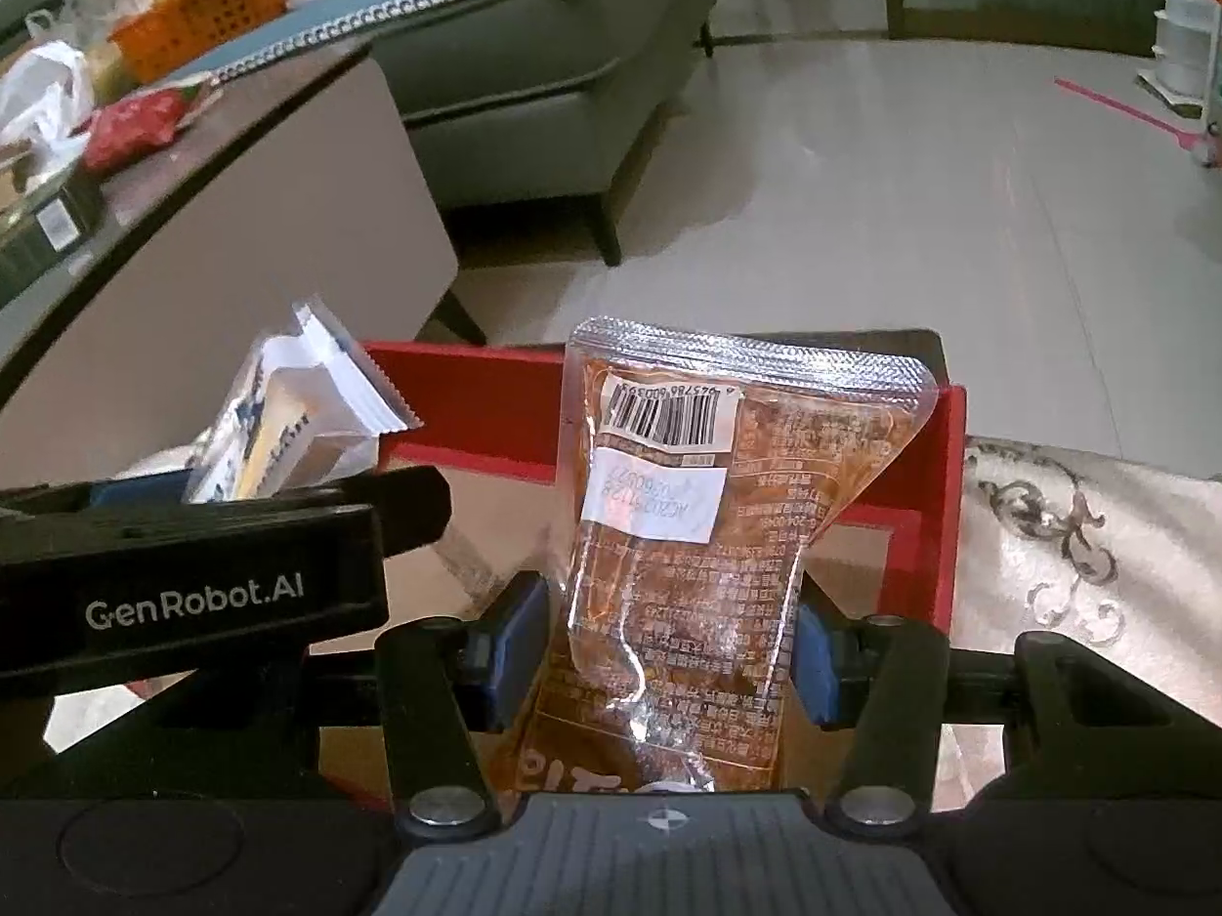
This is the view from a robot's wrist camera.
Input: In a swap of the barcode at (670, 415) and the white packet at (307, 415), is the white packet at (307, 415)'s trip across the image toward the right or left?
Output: Right.
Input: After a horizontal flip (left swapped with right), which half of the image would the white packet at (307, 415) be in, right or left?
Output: Right.
